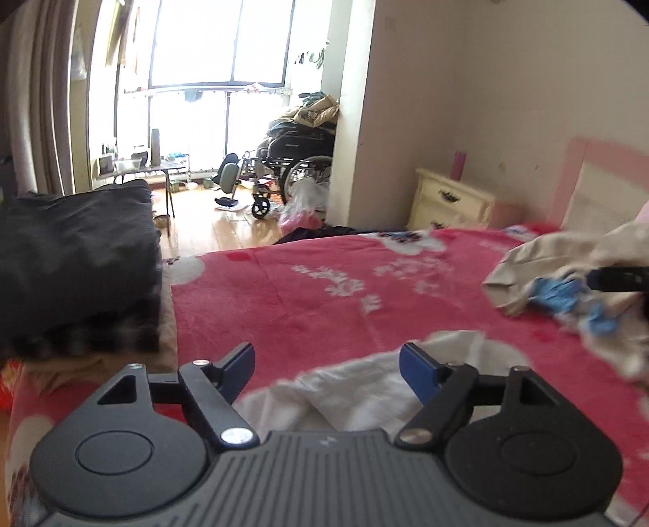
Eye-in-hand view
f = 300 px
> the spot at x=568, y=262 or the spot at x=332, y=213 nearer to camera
The spot at x=568, y=262
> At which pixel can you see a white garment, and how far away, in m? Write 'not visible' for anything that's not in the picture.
x=357, y=389, 0.354 m
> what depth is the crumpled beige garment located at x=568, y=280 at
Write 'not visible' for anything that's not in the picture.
Approx. 0.532 m
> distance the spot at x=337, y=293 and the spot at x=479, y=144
Approx. 1.764 m
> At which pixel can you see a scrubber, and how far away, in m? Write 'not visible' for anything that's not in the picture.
not visible
